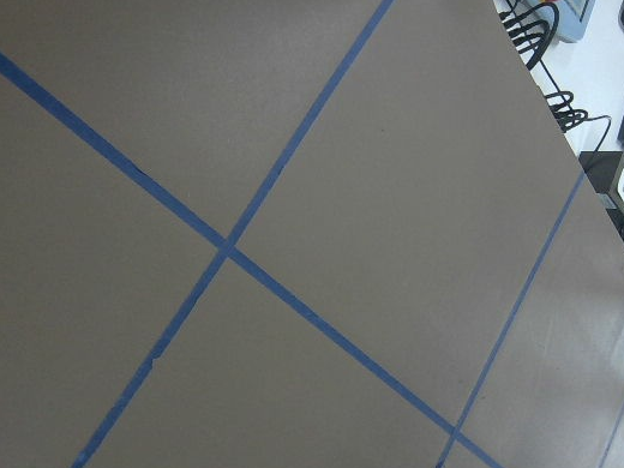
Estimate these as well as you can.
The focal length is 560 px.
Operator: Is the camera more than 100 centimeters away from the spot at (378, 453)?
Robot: no
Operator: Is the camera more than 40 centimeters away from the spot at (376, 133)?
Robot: yes
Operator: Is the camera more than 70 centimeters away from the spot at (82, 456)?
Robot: no
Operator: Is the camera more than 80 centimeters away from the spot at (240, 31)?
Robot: no
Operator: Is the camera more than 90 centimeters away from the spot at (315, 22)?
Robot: no
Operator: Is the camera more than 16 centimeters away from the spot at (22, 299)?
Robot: yes
